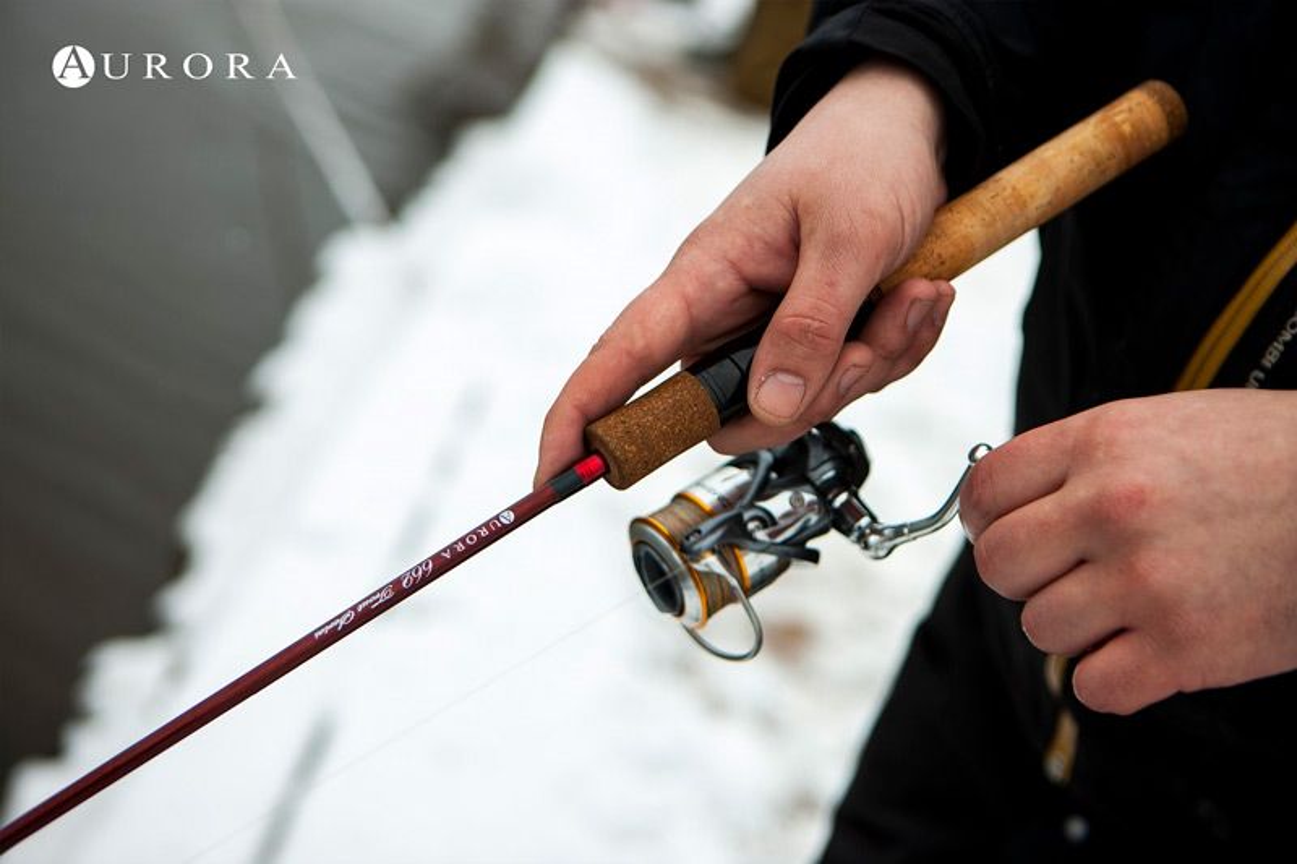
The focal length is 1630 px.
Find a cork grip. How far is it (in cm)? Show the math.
Pixel: (936, 256)
Endpoints: (605, 461), (1179, 101)
Apparent size = √((1179 − 605)² + (461 − 101)²) = 678 px
Physical size ≈ 31.0 cm
Distance = focal length × physical size / apparent size = 1630 × 31.0 / 678 = 74.5 cm
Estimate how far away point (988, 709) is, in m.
0.999
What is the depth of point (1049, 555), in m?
0.637
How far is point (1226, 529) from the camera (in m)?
0.611
